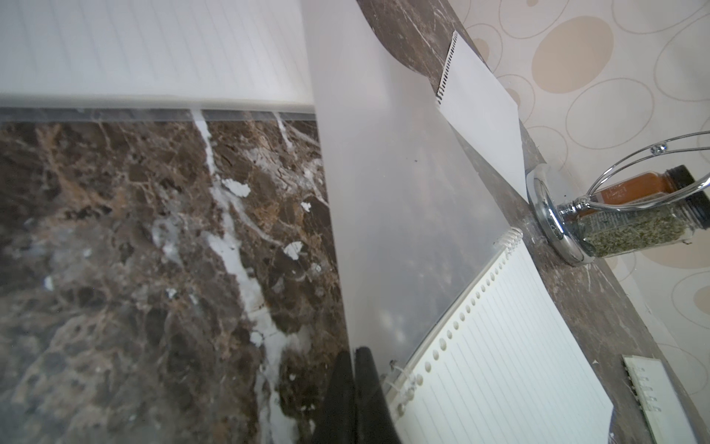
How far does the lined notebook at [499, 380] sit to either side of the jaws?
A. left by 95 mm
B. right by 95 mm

B

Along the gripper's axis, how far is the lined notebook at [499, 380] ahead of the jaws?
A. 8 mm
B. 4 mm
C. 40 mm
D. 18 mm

C

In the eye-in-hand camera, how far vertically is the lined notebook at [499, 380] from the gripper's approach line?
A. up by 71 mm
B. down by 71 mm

B

